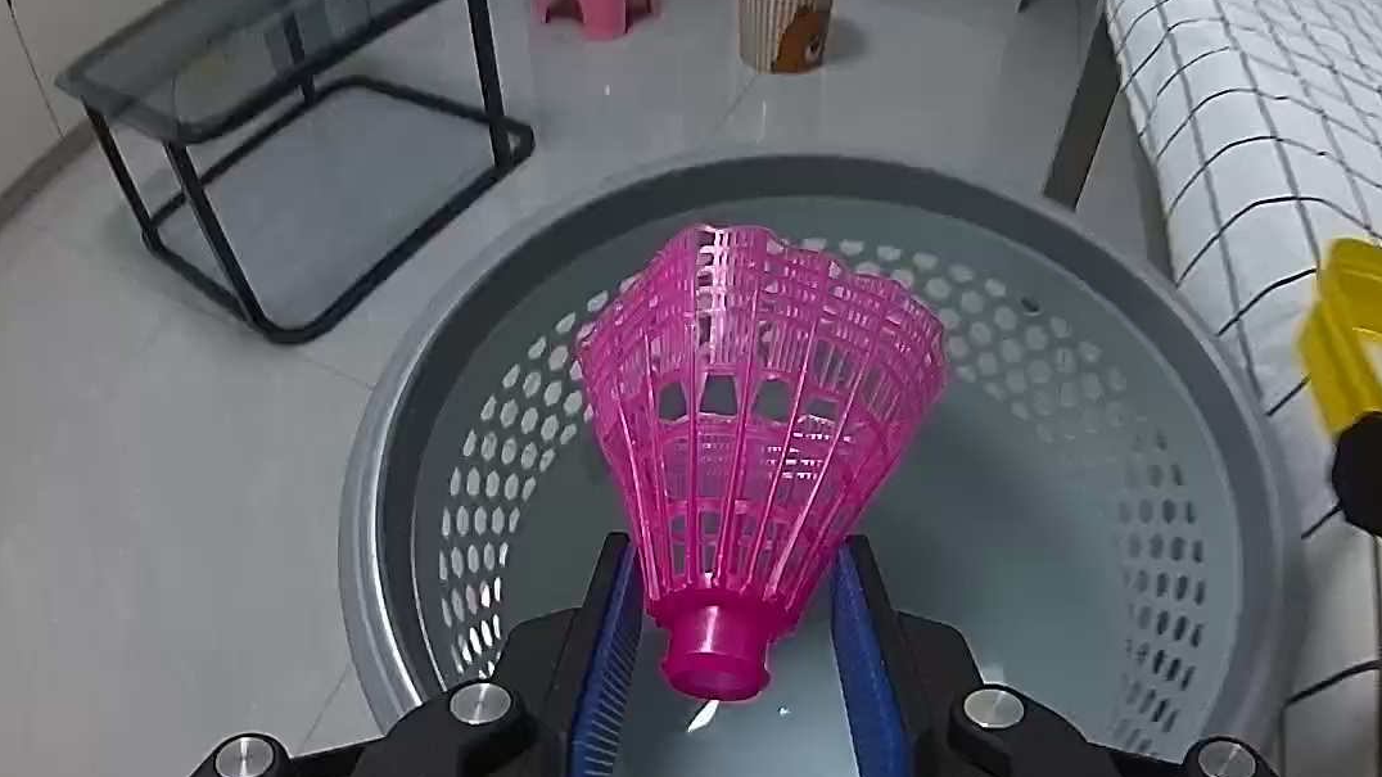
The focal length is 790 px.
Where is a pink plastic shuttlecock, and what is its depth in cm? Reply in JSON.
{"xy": [757, 412], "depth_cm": 11.8}
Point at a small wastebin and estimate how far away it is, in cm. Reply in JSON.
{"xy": [789, 1], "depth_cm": 157.6}
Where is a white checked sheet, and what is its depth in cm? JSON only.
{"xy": [1315, 78], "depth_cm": 32.9}
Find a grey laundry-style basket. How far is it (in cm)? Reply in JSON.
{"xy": [1177, 326], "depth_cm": 22.6}
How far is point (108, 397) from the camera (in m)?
1.049
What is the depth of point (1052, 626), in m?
0.307
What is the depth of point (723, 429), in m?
0.117
